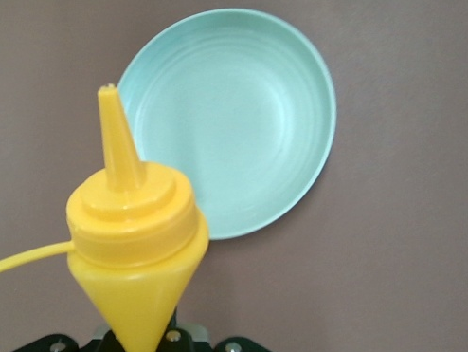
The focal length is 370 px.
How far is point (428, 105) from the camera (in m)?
0.278
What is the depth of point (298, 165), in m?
0.291
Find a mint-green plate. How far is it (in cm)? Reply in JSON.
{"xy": [228, 93], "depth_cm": 32.8}
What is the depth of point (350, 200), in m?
0.288
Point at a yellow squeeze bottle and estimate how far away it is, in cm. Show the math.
Pixel: (135, 221)
Edges: (69, 227), (197, 263)
Size in pixels = sqrt((197 - 69)^2 + (263 - 227)^2) = 133 px
Physical size ≈ 3.7 cm
Distance = focal length * physical size / size in pixels = 370 * 3.7 / 133 = 10.3 cm
